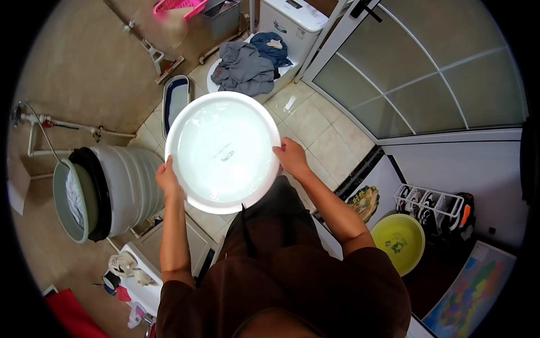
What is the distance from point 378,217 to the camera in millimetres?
1466

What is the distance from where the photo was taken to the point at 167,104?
118.1cm

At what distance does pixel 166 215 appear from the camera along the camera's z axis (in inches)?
14.71

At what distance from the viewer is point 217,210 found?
0.458 m

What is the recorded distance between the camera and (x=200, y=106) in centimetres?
47.5

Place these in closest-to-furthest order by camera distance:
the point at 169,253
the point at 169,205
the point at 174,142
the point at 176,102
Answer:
the point at 169,253, the point at 169,205, the point at 174,142, the point at 176,102

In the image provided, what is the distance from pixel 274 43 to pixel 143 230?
163.4 centimetres

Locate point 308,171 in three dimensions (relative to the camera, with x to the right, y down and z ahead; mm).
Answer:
(88, 27, 399)

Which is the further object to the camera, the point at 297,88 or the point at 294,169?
the point at 297,88

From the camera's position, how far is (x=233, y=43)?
0.730 m

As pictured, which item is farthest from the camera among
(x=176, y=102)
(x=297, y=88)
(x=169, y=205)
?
(x=297, y=88)

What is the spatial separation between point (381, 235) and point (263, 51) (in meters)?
1.943

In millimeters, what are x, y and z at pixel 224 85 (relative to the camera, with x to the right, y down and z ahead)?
(-253, -410, 873)

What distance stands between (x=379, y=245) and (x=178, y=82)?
2504 mm

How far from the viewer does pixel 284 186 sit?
0.788 metres

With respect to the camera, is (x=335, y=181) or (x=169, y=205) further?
(x=335, y=181)

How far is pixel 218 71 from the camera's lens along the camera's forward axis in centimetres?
84.2

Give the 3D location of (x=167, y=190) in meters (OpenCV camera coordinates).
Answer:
(-0.276, 0.081, 0.396)

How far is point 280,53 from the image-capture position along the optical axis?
0.792m

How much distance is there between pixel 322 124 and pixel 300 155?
1.061 m

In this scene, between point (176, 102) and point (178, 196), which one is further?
point (176, 102)

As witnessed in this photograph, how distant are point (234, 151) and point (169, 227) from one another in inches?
12.69

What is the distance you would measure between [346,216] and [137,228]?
4.990 feet
